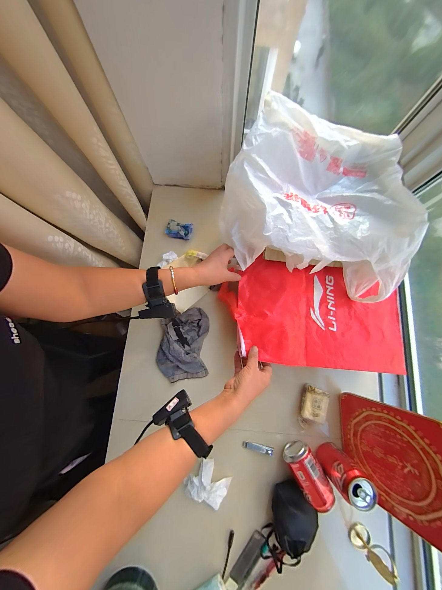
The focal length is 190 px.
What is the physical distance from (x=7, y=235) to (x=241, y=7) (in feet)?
1.499

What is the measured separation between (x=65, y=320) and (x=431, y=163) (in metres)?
0.830

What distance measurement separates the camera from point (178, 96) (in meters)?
0.448

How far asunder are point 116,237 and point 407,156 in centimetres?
74.3

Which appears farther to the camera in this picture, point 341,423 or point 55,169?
point 341,423

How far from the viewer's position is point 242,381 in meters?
0.361

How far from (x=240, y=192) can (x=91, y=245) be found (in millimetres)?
364

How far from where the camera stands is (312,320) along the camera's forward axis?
44.3 cm

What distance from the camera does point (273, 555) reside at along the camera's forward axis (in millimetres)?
415

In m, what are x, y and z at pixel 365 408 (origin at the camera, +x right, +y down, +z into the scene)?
(0.331, 0.260, 0.430)

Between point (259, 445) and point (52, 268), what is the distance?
0.558m

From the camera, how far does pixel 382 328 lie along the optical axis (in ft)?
1.457

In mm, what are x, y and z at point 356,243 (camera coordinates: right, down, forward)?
(273, -103, 378)

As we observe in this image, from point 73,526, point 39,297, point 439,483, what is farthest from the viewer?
point 439,483

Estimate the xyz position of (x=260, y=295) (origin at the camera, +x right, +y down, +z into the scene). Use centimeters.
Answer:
(9.5, 0.0, 44.8)

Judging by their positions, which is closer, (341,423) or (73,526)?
(73,526)

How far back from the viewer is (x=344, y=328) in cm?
44.4

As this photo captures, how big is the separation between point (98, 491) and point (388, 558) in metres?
0.589

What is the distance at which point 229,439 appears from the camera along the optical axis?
0.470 m

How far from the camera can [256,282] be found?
461mm

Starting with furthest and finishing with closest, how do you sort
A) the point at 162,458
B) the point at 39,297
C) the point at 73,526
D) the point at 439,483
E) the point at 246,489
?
the point at 246,489 > the point at 439,483 > the point at 162,458 > the point at 39,297 > the point at 73,526

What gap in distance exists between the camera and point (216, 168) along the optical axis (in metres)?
0.529

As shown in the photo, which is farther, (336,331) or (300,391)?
(300,391)
